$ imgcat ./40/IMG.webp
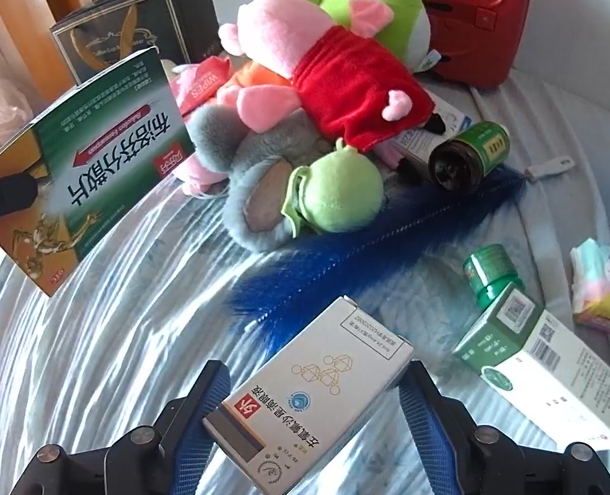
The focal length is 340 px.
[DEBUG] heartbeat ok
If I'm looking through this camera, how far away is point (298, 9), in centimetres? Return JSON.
{"result_cm": 23.3}
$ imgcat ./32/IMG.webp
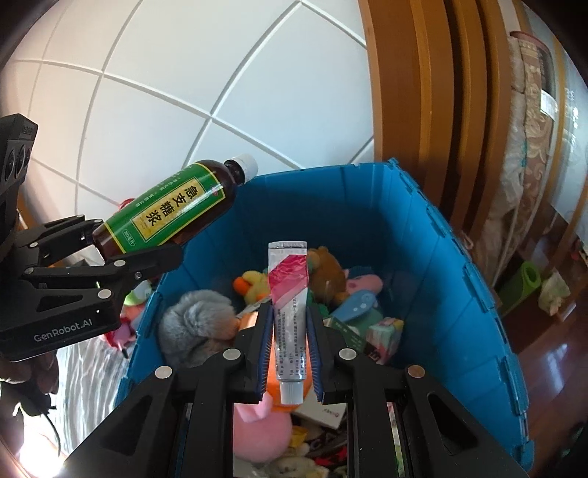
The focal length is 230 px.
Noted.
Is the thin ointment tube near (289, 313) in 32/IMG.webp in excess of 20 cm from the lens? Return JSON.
{"result": false}
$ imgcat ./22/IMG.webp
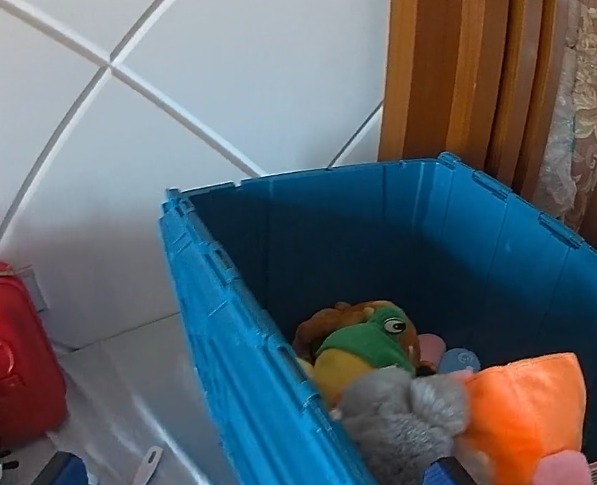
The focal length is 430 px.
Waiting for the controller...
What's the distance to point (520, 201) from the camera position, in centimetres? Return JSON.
{"result_cm": 48.3}
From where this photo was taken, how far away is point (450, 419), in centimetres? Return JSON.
{"result_cm": 21.6}
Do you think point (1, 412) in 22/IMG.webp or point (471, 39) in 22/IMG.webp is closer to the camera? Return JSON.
{"result": "point (1, 412) in 22/IMG.webp"}
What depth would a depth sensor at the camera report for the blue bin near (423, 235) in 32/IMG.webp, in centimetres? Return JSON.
{"result_cm": 30.5}
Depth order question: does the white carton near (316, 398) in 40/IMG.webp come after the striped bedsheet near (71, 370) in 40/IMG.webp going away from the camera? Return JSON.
{"result": false}
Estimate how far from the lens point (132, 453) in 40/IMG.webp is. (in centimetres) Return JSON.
{"result_cm": 6.4}
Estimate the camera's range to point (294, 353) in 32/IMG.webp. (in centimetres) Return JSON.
{"result_cm": 11.4}
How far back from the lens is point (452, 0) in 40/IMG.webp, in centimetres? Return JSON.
{"result_cm": 30.7}
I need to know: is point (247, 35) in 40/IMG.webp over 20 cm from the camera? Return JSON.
{"result": true}
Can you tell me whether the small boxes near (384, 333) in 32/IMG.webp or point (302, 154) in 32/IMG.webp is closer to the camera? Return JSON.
{"result": "small boxes near (384, 333) in 32/IMG.webp"}
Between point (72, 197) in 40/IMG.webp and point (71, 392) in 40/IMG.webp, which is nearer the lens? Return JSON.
{"result": "point (72, 197) in 40/IMG.webp"}
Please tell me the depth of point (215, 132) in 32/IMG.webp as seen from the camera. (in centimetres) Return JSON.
{"result_cm": 54.9}
